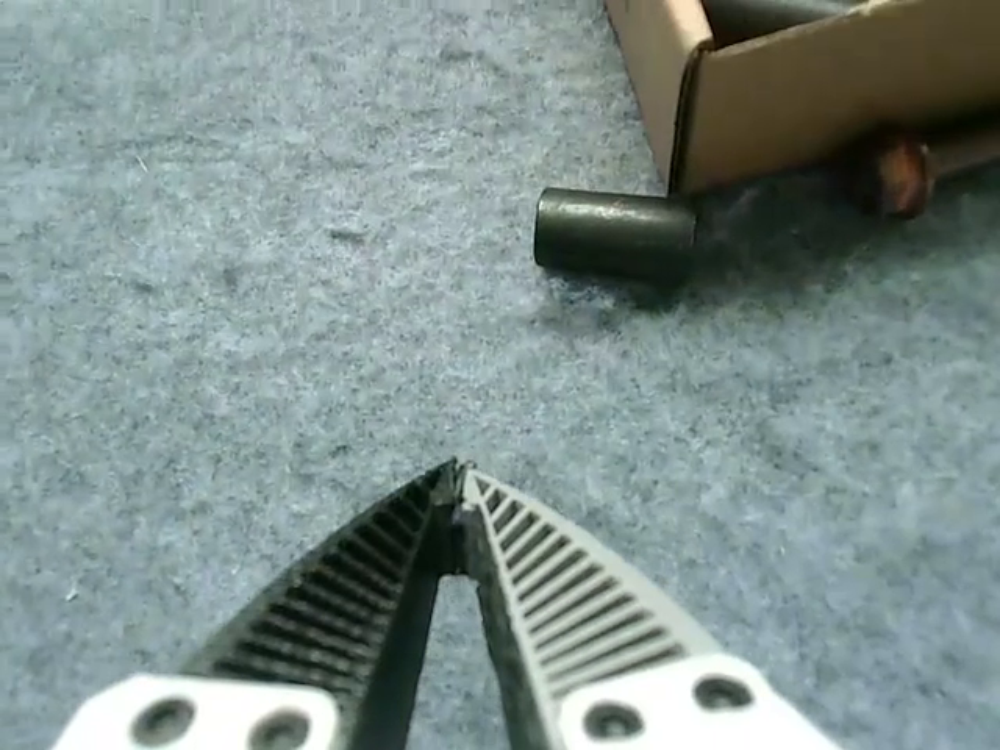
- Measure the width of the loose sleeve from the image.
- 0.7 inches
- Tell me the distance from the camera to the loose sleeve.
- 5.9 inches
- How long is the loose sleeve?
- 1.3 inches
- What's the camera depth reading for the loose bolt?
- 5.7 inches
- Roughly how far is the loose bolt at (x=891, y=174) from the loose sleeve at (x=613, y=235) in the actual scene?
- 2.2 inches
